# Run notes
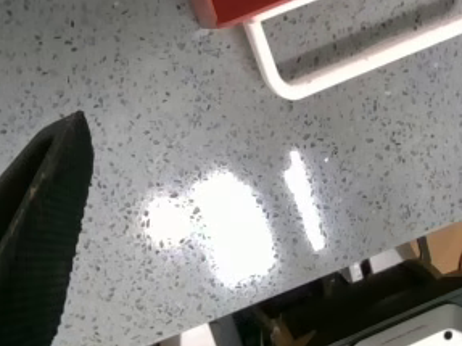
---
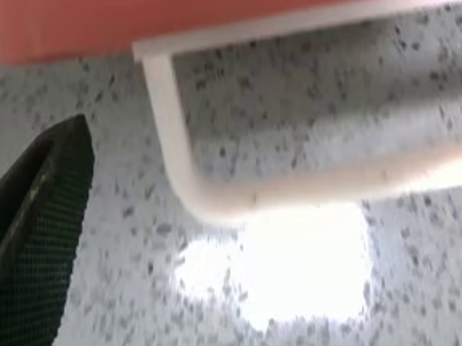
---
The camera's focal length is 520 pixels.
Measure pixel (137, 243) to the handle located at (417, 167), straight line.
4.0 inches
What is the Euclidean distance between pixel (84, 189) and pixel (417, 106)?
4.7 inches
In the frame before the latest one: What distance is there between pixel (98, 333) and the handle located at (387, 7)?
10.8 inches
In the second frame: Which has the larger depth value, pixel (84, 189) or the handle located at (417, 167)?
the handle located at (417, 167)
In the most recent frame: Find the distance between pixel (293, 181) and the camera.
5.6 inches
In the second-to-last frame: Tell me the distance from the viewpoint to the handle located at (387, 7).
12.6 inches
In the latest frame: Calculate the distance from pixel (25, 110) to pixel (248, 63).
3.0 inches
